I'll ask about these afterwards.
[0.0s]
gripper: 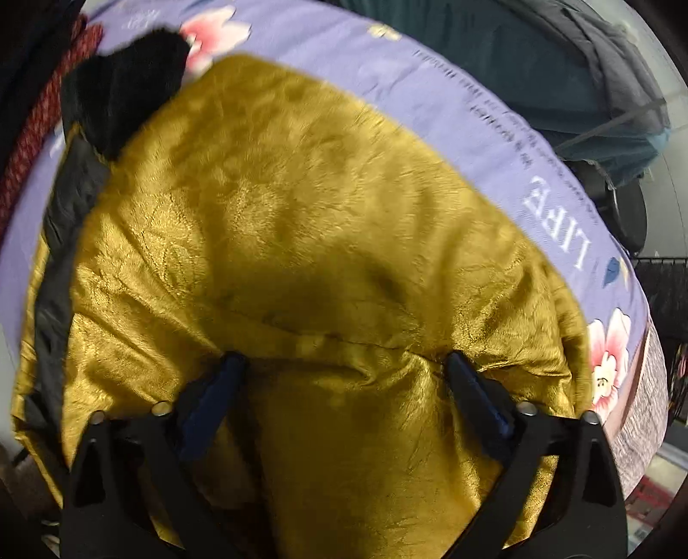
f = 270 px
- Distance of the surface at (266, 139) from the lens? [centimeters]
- 11.2 centimeters
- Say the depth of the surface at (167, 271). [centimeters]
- 9.6 centimeters
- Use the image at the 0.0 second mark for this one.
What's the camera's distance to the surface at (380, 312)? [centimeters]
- 11.4 centimeters
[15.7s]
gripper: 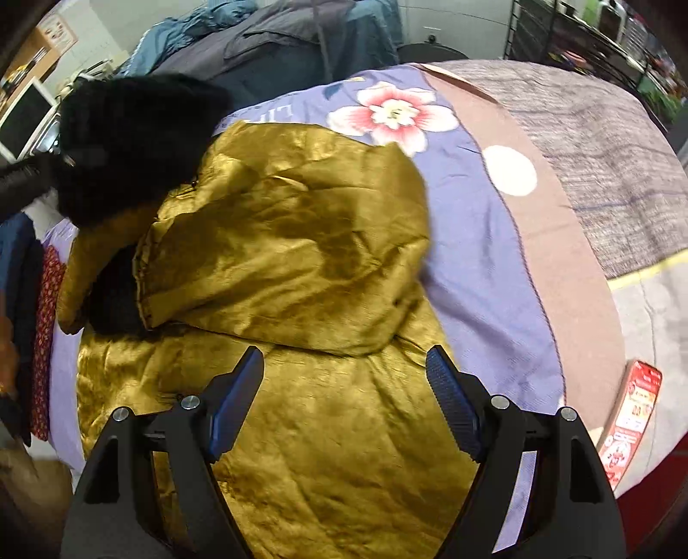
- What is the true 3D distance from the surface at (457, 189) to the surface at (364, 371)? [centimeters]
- 21.8 centimeters
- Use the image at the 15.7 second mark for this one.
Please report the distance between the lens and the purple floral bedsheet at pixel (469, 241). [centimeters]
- 24.8 centimeters
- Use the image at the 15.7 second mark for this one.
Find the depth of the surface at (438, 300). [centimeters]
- 22.7 centimeters
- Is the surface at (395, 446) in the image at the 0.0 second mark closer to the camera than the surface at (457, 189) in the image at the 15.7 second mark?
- Yes
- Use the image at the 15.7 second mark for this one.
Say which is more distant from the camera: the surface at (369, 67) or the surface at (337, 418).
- The surface at (369, 67)
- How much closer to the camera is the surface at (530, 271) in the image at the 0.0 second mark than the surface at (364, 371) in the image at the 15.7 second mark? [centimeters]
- 7.4 centimeters
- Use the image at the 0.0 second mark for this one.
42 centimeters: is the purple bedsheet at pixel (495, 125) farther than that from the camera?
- No
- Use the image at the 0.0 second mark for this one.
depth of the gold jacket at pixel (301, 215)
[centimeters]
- 11.1 centimeters
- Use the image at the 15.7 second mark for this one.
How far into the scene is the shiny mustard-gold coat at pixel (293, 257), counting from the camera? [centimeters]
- 21.2 centimeters
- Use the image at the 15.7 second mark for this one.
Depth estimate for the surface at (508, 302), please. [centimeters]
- 21.9 centimeters
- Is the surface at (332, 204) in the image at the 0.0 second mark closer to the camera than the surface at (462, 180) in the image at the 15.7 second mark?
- Yes
